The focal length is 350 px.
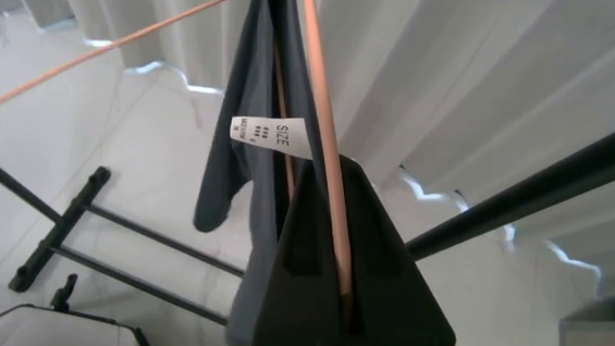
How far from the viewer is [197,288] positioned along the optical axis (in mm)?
1050

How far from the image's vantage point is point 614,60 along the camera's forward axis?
2.383 ft

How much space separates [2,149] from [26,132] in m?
0.09

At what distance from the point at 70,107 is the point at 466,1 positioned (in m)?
1.25

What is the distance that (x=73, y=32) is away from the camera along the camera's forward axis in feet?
4.31

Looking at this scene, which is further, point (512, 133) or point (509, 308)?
point (509, 308)

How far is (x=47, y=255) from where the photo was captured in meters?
0.98

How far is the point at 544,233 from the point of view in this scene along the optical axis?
4.349 ft

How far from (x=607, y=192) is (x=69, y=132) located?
1.70m

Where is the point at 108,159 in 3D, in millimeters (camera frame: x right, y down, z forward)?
(-664, -46, 1153)

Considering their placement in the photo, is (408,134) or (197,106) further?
(197,106)

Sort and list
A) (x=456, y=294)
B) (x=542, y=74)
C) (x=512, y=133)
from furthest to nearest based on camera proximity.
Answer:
1. (x=456, y=294)
2. (x=512, y=133)
3. (x=542, y=74)

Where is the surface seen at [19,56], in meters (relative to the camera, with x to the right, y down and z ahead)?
(-1.037, -0.421, 1.230)

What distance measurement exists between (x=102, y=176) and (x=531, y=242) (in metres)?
1.59

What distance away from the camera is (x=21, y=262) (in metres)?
0.97

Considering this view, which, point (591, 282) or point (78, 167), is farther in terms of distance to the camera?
point (591, 282)

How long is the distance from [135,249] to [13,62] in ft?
2.72

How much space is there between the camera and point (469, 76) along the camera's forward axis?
0.82 m

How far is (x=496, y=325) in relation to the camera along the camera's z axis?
1240 millimetres

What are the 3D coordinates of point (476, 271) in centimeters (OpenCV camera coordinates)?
(62.0, 36.3, 130.5)

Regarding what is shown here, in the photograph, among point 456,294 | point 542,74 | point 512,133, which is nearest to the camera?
point 542,74

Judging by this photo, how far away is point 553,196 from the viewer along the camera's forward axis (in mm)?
211

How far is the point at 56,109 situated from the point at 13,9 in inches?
18.11
